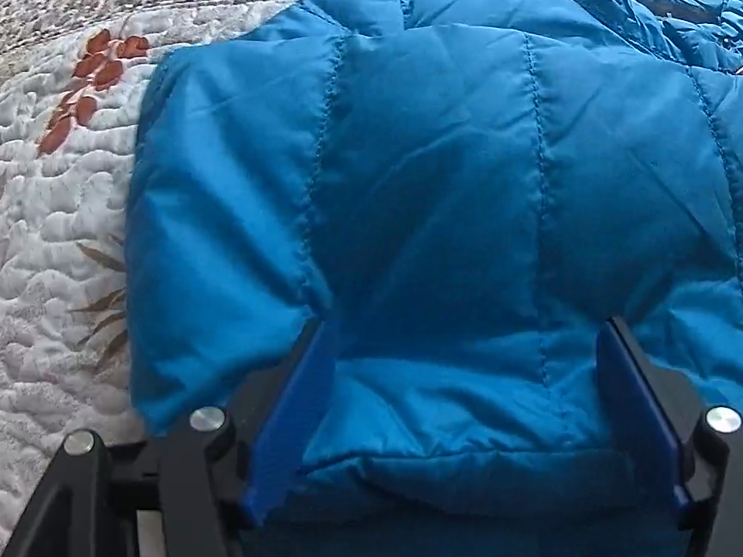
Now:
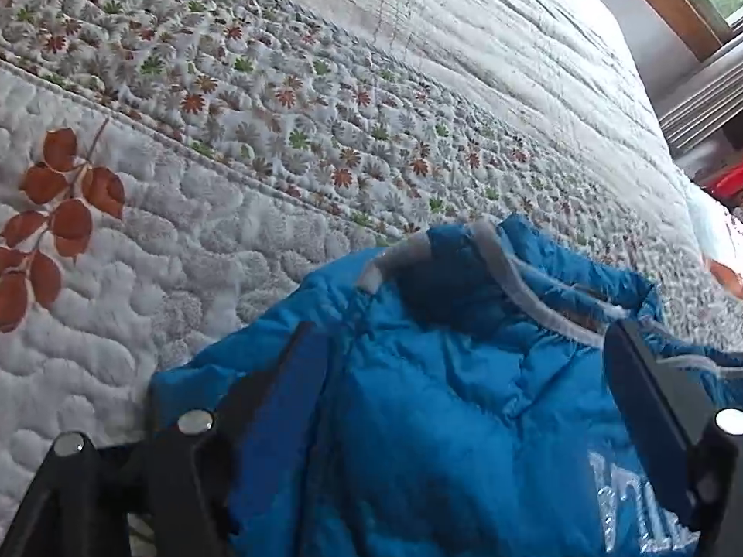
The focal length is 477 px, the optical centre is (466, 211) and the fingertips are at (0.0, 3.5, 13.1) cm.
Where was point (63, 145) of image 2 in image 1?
[101, 39]
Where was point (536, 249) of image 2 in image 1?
out of view
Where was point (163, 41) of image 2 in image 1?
out of view
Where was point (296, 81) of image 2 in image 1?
out of view
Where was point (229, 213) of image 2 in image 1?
[235, 19]
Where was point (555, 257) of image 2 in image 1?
out of view
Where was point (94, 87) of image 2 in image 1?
[124, 9]
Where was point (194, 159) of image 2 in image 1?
[204, 4]
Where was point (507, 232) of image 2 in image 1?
out of view
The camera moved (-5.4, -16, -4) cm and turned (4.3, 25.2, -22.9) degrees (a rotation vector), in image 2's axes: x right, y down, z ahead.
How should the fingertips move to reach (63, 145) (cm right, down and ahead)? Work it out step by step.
Same point in image 1: (101, 39)
Lens distortion: too large to triangulate
Estimated depth ~ 16.5 cm
Right of the camera ~ -19.2 cm
Down from the camera ~ -3.2 cm
Offset = (right, down, depth) - fingertips = (-19.2, -3.2, 16.5) - (0.0, 3.5, 13.1) = (-19.2, -6.7, 3.4) cm
Between the fingers? no
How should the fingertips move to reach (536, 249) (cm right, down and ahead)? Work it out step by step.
Same point in image 1: out of view, so can't triangulate
Estimated depth ~ 31.6 cm
Right of the camera = (x - centre x) * depth / focal length = (536 - 466) * 31.6 / 477 = 4.6 cm
Down from the camera = (y - centre y) * depth / focal length = (249 - 211) * 31.6 / 477 = 2.5 cm
Offset = (right, down, depth) - fingertips = (4.6, 2.5, 31.6) - (0.0, 3.5, 13.1) = (4.6, -1.0, 18.5) cm
Between the fingers? no
